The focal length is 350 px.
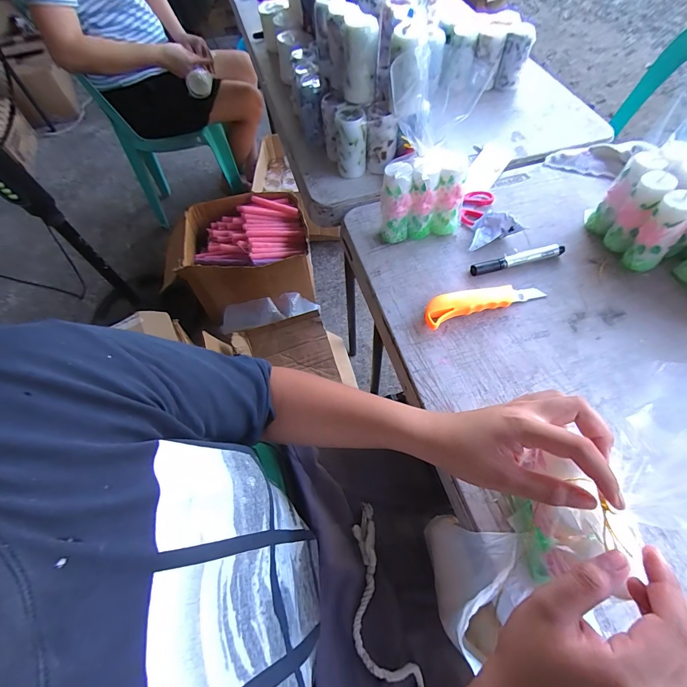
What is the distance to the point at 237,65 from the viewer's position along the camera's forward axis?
47.39 inches

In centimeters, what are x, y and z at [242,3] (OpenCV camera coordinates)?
(-30.0, -100.6, 104.2)

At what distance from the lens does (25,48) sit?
6.162 feet

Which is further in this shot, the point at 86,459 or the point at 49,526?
the point at 86,459

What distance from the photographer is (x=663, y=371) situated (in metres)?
0.420

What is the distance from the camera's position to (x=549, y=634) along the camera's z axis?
208 mm

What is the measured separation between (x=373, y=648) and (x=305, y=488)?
0.208 metres

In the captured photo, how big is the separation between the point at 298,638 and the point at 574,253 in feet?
1.909

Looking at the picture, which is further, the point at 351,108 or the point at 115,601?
the point at 351,108

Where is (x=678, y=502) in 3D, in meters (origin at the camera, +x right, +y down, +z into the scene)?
(0.335, 0.159, 0.350)

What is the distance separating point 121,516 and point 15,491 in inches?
1.91

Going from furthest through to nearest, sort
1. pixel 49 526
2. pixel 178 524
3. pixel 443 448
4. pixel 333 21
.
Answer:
pixel 333 21 > pixel 443 448 > pixel 178 524 > pixel 49 526

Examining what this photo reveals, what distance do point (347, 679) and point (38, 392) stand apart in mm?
481

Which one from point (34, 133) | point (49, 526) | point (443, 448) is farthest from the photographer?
point (34, 133)

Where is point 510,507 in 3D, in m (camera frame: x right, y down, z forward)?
(0.170, 0.168, 0.356)

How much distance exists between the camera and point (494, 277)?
49.7 cm

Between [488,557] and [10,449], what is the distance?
383mm

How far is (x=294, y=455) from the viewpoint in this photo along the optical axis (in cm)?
53.0

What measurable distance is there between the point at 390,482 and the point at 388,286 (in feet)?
1.077

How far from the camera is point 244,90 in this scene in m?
1.190

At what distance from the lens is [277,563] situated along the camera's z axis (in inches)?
11.23

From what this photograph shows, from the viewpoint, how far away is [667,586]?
0.666ft

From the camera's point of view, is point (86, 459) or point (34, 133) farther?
point (34, 133)
